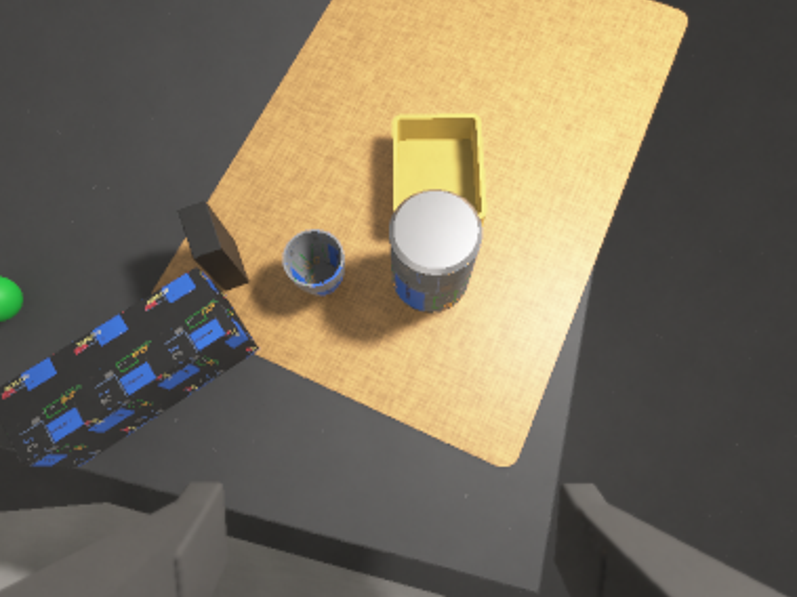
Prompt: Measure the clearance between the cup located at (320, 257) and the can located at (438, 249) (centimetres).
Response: 4.1

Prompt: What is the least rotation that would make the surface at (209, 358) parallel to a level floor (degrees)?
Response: 89

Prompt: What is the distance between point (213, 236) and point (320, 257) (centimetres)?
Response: 10.8

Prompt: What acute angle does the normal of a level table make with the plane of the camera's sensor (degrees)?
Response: 72

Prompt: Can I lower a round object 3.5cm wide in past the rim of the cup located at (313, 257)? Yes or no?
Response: yes

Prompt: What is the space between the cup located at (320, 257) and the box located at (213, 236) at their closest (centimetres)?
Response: 4.3

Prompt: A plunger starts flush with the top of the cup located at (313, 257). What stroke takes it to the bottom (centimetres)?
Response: 5.2

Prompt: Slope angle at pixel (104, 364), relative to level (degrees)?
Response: 0

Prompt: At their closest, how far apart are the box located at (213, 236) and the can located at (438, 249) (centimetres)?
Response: 13.9

